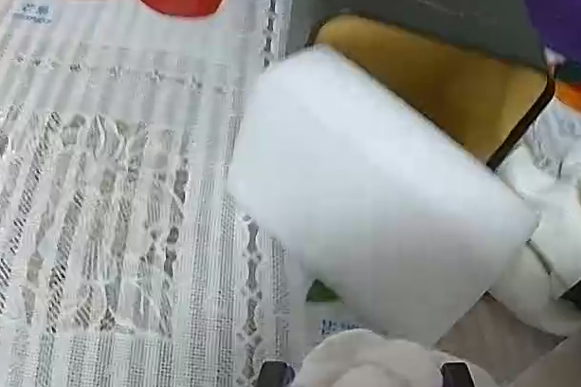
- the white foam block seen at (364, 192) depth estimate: 14.8cm
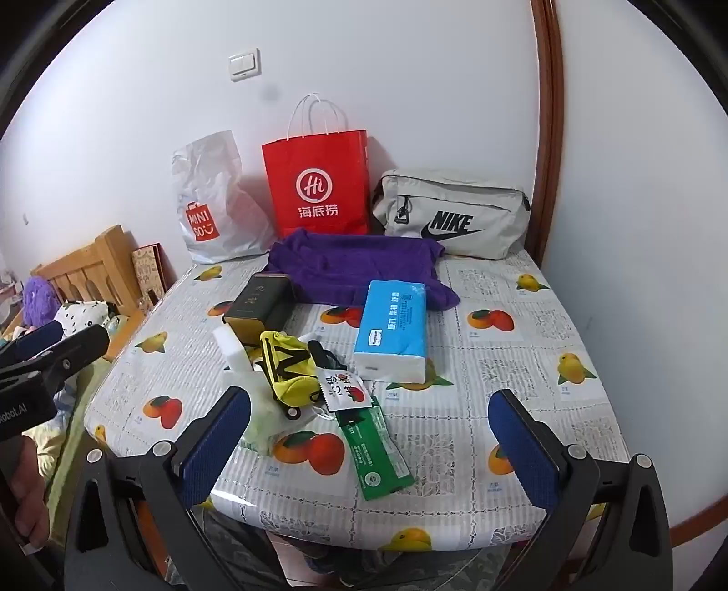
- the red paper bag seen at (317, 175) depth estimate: 57.5cm
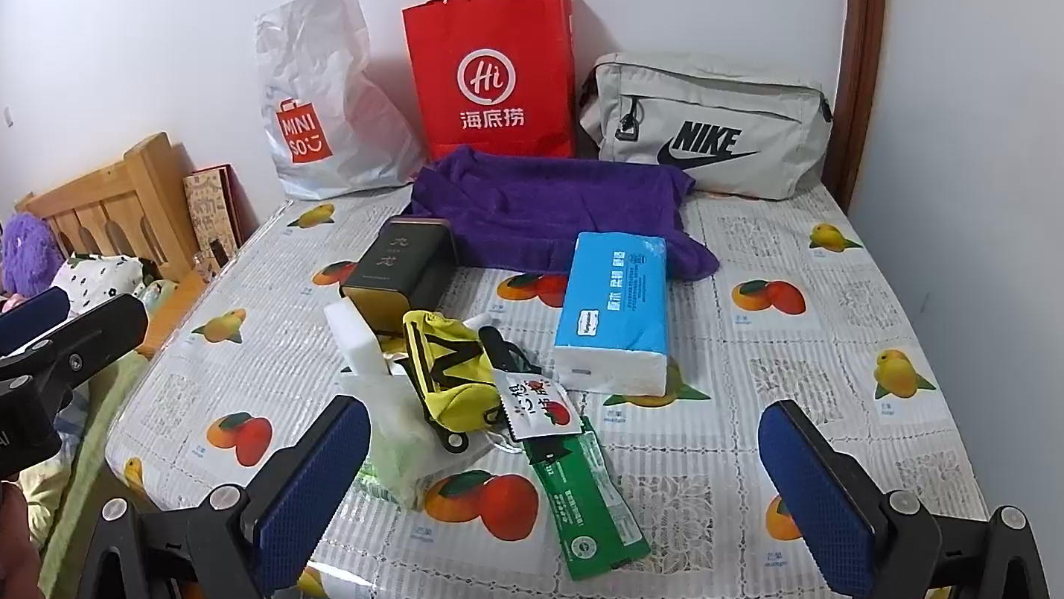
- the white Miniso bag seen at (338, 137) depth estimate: 58.0cm
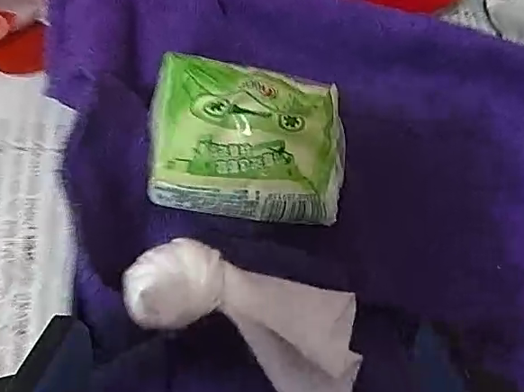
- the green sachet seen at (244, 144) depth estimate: 19.6cm
